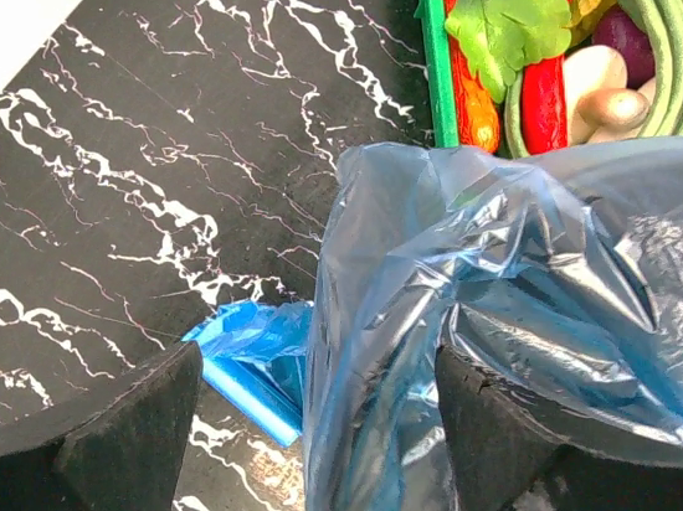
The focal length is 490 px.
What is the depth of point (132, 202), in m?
0.40
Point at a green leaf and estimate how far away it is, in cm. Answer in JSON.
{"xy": [508, 29], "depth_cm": 36.1}
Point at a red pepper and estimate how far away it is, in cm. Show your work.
Position in the image: (544, 109)
Endpoints: (522, 107), (565, 104)
Apparent size = sqrt((565 - 522)^2 + (107 - 104)^2) = 43 px
Actual size: about 3.1 cm
Distance = focal length * actual size / apparent size = 490 * 3.1 / 43 = 35.3 cm
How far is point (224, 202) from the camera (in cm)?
40.6
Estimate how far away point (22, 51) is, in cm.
39.4
